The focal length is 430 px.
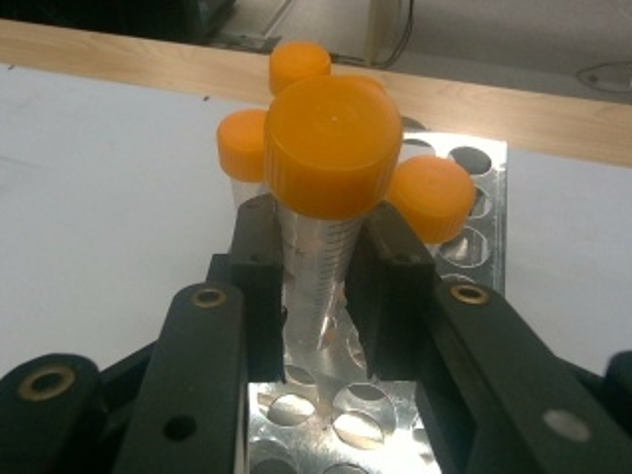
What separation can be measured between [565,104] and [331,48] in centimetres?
144.8

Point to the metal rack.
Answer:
(474, 207)

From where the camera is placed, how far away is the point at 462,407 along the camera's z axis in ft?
0.22

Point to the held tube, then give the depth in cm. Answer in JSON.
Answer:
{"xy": [323, 147], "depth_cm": 6.2}

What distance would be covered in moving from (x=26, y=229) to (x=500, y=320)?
29.0 cm

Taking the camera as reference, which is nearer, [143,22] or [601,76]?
[143,22]

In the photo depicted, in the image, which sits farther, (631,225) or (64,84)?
(64,84)

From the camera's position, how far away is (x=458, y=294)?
0.250 feet

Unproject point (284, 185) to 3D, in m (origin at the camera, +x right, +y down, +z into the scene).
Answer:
(-0.005, -0.008, 0.066)

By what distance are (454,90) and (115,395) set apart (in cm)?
37.7

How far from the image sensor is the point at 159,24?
1.38 meters

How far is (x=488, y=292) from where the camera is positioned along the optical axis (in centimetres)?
7.7

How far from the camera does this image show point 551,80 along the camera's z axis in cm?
152.7

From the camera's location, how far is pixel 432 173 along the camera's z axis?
0.354ft

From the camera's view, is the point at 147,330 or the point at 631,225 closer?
the point at 147,330

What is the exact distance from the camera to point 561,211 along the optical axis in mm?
275

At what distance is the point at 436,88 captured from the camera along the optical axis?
0.38 meters

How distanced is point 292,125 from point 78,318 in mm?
216

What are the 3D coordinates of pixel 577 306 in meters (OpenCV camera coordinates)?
(0.136, 0.036, 0.236)
